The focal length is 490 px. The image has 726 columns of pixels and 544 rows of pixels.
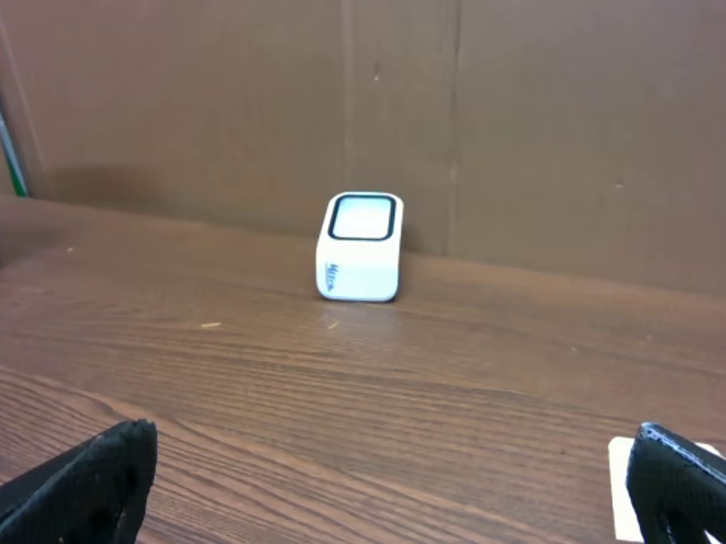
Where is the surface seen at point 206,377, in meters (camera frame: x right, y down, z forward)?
(-0.133, 0.090, 0.427)

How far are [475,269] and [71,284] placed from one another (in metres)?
0.488

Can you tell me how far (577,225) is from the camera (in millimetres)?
576

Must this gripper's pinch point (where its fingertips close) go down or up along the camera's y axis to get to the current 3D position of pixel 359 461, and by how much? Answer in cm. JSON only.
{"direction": "down", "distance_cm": 9.5}

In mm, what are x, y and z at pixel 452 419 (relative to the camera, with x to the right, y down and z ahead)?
(69, 112, 371)

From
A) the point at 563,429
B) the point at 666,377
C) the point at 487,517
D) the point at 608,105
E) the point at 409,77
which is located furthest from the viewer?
the point at 409,77

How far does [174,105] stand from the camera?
2.432 ft

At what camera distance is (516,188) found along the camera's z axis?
1.931 ft

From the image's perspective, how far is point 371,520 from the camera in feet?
0.967

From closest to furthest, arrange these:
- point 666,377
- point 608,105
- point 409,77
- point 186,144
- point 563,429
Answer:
point 563,429
point 666,377
point 608,105
point 409,77
point 186,144

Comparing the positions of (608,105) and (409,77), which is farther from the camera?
(409,77)

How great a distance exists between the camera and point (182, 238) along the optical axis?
0.734 m

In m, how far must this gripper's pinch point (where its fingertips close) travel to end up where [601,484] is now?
0.283

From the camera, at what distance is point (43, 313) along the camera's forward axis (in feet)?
1.748

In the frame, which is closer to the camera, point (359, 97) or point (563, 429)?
point (563, 429)

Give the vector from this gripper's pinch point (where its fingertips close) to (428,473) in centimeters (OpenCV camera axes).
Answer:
(3.9, 10.0, 23.0)

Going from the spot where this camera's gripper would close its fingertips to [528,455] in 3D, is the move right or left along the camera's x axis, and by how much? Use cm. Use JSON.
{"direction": "right", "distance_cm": 11.1}

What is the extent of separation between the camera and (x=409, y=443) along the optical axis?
351 mm

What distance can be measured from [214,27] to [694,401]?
2.293ft

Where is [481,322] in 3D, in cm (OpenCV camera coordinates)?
(12.3, 5.2, 50.0)

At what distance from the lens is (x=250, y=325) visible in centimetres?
50.4

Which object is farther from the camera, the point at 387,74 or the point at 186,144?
the point at 186,144

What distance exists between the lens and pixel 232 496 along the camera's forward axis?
0.315m

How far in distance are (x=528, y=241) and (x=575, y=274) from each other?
2.80 inches

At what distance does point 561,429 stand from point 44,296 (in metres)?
0.556

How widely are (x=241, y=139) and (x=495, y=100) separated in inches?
14.38

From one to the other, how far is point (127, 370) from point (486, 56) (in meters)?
0.488
